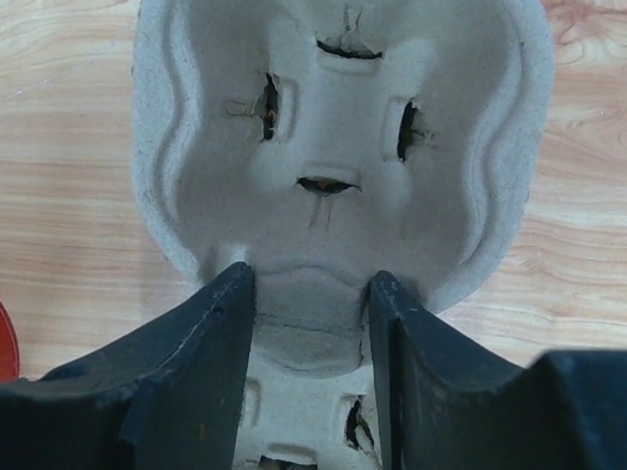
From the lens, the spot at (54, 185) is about 0.223 m away.
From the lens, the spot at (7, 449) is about 0.043 m away.
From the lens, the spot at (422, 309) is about 0.106 m away.
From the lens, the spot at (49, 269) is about 0.232 m away.
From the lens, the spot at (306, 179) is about 0.177 m away.
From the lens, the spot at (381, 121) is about 0.169 m away.
